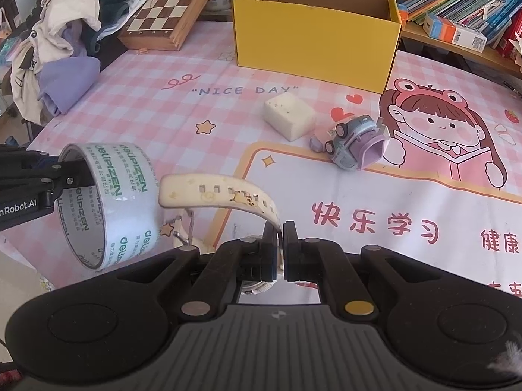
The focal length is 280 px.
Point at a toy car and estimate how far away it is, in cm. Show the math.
Pixel: (357, 143)
Edges: (340, 120), (362, 168)
Size in pixels = √((362 - 340)² + (168 - 120)²) = 53 px
Real size ≈ 5.1 cm
Depth = focal length × real size / size in pixels = 280 × 5.1 / 53 = 26.9 cm
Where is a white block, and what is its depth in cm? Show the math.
Pixel: (287, 112)
Edges: (270, 99), (308, 131)
Size in pixels = √((308 - 270)² + (131 - 99)²) = 50 px
Real size ≈ 6.0 cm
Depth = focal length × real size / size in pixels = 280 × 6.0 / 50 = 33.6 cm
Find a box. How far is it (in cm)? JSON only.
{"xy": [304, 26], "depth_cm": 35.0}
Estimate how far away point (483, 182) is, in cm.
28.7
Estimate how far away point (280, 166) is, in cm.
30.2
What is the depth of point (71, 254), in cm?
22.1
